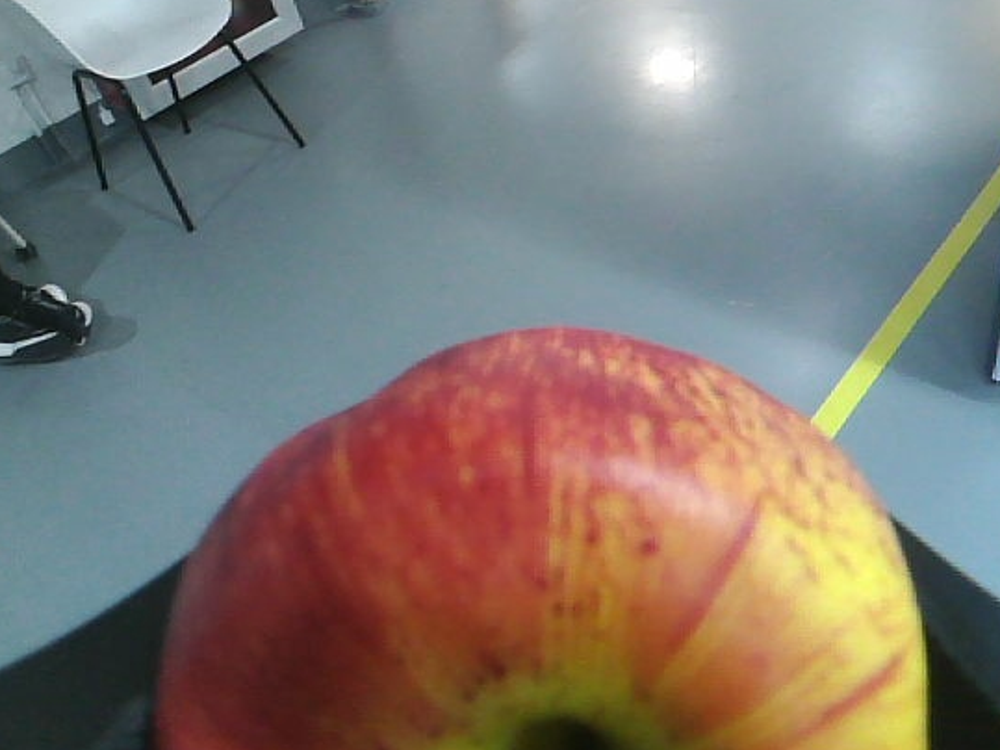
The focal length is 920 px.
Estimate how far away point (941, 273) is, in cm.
194.7
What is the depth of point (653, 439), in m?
0.080
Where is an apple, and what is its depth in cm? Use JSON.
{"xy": [572, 561], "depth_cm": 7.3}
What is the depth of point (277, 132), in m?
3.008
